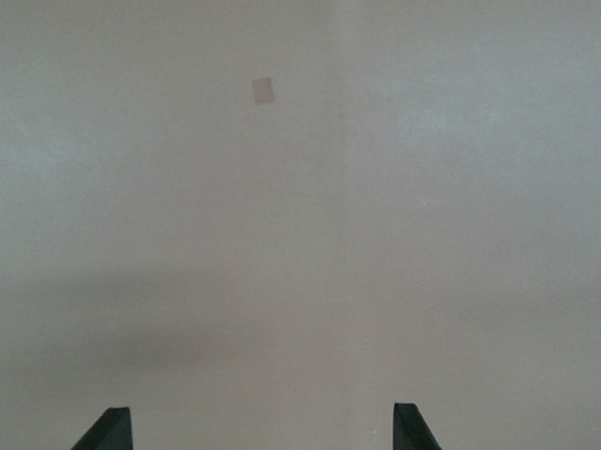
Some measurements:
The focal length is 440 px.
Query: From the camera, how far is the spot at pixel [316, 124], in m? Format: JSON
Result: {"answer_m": 0.546}
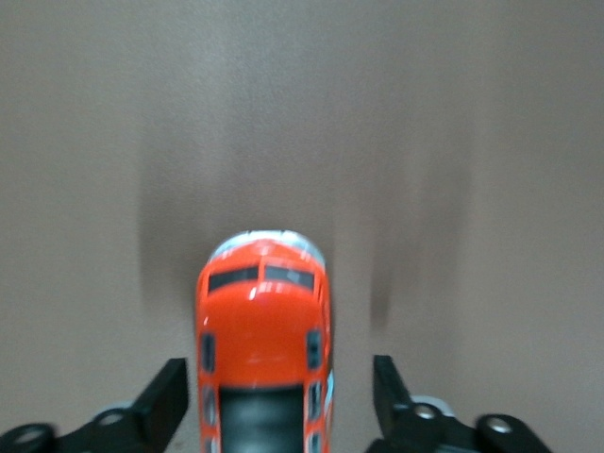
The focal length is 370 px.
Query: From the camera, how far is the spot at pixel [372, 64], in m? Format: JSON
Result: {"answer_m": 0.156}
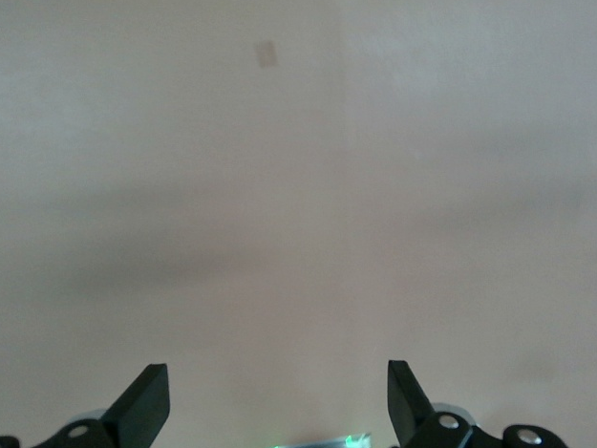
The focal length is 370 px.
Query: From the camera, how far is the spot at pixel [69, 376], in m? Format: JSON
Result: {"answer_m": 0.580}
